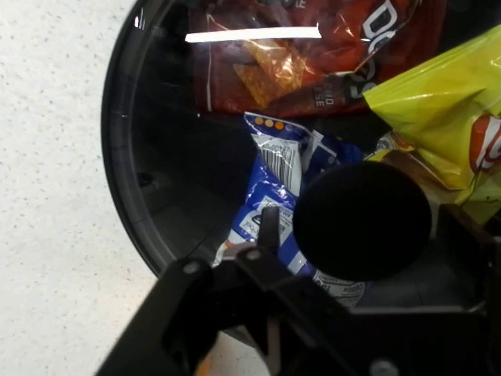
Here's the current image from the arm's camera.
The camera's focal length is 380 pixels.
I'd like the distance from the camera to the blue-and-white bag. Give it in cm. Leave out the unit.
24.1

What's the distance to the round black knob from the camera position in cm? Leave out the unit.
14.9

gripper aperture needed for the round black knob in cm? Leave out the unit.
5.4

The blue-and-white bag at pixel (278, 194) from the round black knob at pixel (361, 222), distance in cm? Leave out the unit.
9.9

